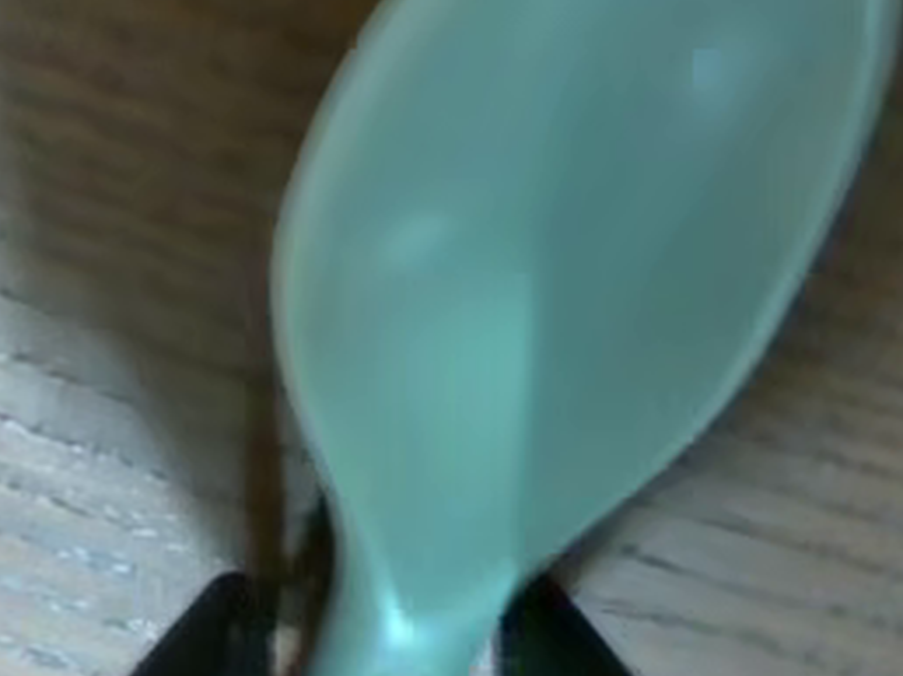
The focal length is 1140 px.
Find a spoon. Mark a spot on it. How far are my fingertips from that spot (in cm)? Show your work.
Where the fingertips would meet: at (351, 635), depth ≈ 9.5 cm
Spoon: at (603, 110), depth ≈ 7.2 cm
Ahead = object depth - fingertip depth = 7.2 - 9.5 = -2.3 cm
Right of the fingertips ≈ 1.6 cm
Down from the fingertips ≈ -4.2 cm
Straight-line distance = √(ahead² + right² + down²) = √((-2.3)² + 1.6² + (-4.2)²) = 5.0 cm
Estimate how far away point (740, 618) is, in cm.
9.8
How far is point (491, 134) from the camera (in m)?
0.07
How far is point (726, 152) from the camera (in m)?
0.07
